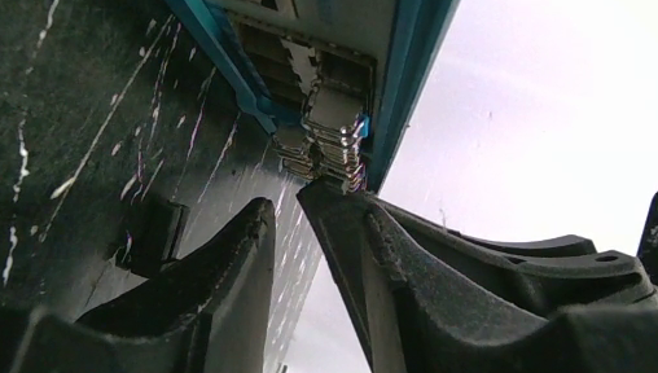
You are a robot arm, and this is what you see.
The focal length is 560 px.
How far into the scene is point [355, 316], counting from the camera?

20.5 cm.

Checking: how far is point [150, 78] from point [496, 43]?

72.8 cm.

How far off is point [150, 78] from whoever took this picture?

9.4 cm.

Farther one, point [562, 285] or point [51, 203]?

Point [562, 285].

Work out how far point [105, 352] is from the camera's viewpoint.

4.4 cm.

Distance between point [562, 285] and point [105, 352] please

18.2 cm.

